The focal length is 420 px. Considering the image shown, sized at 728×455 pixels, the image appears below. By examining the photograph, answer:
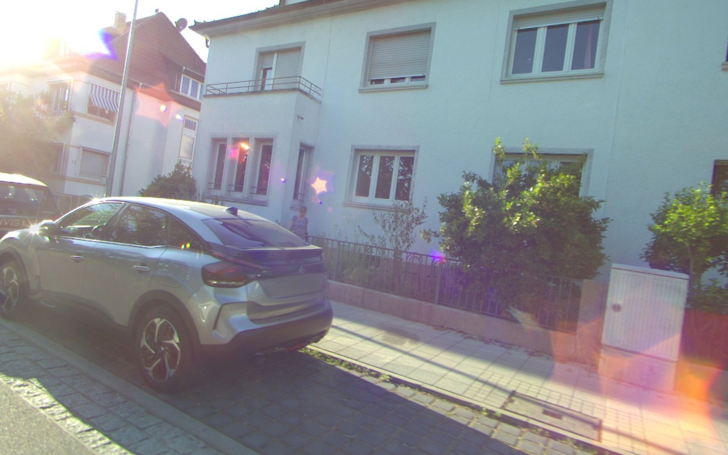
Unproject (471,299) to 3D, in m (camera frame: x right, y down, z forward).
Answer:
(1.97, 1.27, 7.62)

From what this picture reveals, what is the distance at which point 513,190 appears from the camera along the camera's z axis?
7115 millimetres

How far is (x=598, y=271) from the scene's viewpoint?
7.20 metres

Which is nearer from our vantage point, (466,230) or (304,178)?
(466,230)

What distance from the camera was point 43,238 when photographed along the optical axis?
435cm

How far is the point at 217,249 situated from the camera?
3.35 meters

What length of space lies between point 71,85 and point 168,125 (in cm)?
467

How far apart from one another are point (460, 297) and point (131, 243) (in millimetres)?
5623

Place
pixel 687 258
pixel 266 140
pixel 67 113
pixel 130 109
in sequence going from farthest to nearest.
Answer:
pixel 130 109
pixel 67 113
pixel 266 140
pixel 687 258

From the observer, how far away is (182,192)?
1080 cm

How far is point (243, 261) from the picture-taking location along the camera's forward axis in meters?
3.33

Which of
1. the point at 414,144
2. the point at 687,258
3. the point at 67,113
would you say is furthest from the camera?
the point at 67,113

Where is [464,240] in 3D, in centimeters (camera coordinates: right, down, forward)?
(159, 20, 659)

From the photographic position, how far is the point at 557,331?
6368 mm

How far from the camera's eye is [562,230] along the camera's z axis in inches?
237

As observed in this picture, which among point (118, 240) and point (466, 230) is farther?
point (466, 230)

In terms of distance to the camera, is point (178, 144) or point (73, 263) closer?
point (73, 263)

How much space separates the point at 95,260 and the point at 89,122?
2034cm

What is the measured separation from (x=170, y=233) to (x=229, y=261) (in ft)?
2.76

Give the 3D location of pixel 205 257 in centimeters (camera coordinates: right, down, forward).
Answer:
(-128, 23, 334)

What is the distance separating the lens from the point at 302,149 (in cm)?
1197

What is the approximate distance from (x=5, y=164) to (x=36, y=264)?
17.4 m

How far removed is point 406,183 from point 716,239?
10.8 meters
